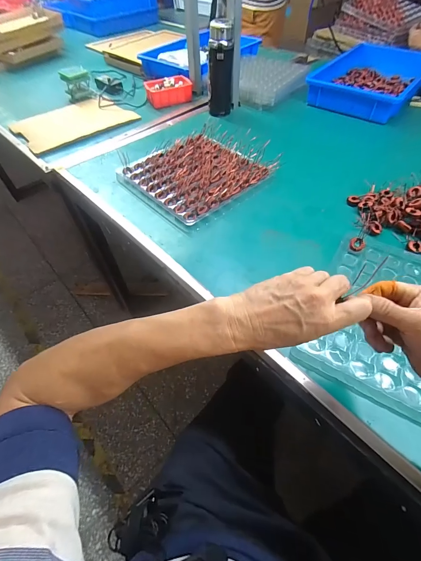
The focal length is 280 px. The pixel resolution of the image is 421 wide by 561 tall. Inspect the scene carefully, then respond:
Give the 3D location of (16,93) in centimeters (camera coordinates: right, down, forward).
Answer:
(-80.6, -77.7, 116.6)

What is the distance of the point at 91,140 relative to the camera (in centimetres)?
86.2

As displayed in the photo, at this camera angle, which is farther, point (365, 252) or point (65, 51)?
point (65, 51)

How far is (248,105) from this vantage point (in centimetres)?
94.7

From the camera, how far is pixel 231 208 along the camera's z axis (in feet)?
2.05

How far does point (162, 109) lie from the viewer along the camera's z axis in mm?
960

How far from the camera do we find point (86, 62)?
1262mm

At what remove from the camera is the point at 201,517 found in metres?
0.40

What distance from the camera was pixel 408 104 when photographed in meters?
0.91

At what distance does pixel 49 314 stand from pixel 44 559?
4.252 feet

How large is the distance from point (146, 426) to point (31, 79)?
1.52 meters

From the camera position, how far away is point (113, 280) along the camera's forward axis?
1079 millimetres

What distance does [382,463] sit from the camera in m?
0.34

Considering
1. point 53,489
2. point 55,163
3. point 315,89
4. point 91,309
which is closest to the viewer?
point 53,489

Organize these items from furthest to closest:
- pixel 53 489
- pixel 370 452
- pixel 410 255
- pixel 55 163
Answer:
pixel 55 163, pixel 410 255, pixel 370 452, pixel 53 489

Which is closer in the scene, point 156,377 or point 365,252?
point 365,252

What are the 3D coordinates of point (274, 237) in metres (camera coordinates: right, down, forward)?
(0.131, -0.089, 0.579)

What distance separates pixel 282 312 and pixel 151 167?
1.955ft

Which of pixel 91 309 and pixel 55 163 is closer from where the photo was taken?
pixel 55 163

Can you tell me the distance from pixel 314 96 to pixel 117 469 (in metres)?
1.37

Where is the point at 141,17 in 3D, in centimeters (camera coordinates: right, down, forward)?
(-40.4, -154.5, 165.2)

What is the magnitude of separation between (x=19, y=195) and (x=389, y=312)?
7.354 ft

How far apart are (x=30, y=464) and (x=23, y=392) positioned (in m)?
0.06
